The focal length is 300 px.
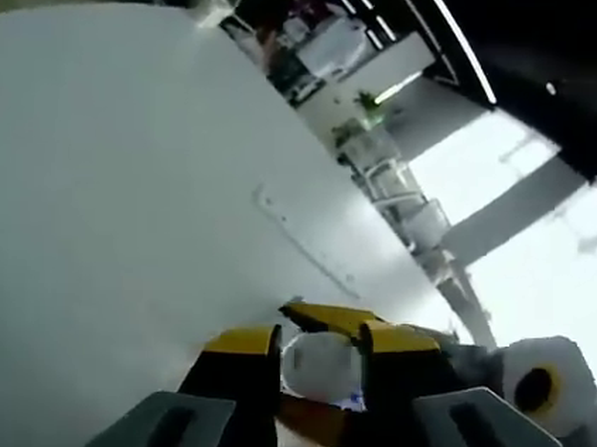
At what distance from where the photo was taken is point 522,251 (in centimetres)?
228.5

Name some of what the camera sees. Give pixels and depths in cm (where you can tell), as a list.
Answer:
- cap (320, 367): 11.5 cm
- round white table (43, 202)

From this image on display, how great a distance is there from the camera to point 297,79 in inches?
98.75

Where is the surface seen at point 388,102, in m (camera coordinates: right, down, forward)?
(1.802, -2.413, 5.507)

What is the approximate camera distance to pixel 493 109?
3.723 m

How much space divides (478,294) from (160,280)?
287.5 cm

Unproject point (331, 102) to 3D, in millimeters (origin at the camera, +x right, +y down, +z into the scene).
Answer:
(345, -1265, 2965)

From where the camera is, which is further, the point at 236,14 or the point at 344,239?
the point at 236,14

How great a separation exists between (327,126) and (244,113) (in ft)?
8.769

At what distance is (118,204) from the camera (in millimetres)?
249

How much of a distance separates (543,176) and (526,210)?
0.503m

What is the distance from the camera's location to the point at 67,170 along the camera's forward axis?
21.0 cm

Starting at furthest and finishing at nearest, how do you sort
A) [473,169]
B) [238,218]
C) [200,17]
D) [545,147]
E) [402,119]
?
[402,119]
[473,169]
[545,147]
[200,17]
[238,218]

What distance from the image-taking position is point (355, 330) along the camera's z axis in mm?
151

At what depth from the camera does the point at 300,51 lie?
2.229 metres

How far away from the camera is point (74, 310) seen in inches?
6.60

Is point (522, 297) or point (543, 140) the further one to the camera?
point (543, 140)

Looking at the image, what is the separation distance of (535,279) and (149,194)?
2896 millimetres
